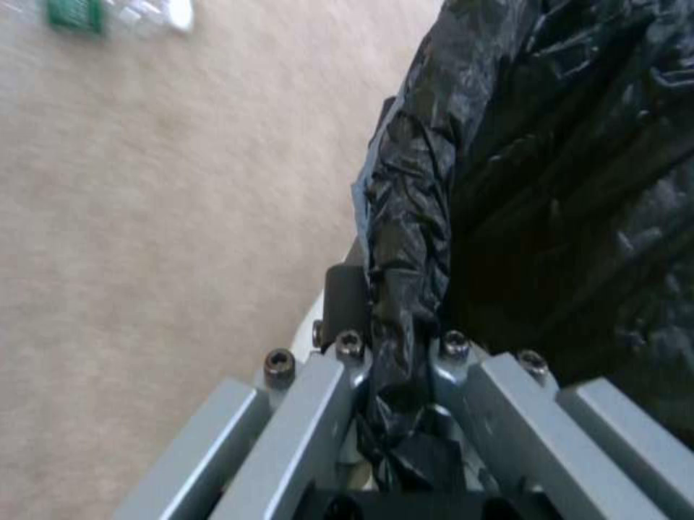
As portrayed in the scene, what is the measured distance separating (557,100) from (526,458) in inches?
5.55

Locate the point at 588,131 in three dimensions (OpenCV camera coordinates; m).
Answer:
(0.120, -0.048, 0.174)

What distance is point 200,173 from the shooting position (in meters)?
0.41

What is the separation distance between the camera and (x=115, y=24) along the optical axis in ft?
1.35

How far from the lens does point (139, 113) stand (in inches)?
15.69

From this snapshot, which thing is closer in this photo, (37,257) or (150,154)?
(37,257)

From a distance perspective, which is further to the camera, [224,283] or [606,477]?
[224,283]

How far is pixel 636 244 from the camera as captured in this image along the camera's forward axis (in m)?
0.18

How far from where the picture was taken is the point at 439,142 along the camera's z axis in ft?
0.37

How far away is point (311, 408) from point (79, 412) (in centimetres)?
32.6

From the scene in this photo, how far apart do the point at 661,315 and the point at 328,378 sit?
7.55 inches

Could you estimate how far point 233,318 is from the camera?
0.38 m

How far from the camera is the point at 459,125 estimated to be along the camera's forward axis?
11.3 cm

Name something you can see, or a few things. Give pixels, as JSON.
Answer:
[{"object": "folded black liner", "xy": [404, 238]}]

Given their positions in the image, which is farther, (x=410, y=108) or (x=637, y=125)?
(x=637, y=125)

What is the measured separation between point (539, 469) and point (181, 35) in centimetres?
51.8

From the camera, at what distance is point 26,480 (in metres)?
0.28

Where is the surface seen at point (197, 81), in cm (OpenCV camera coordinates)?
(-18.9, -16.9, 44.1)
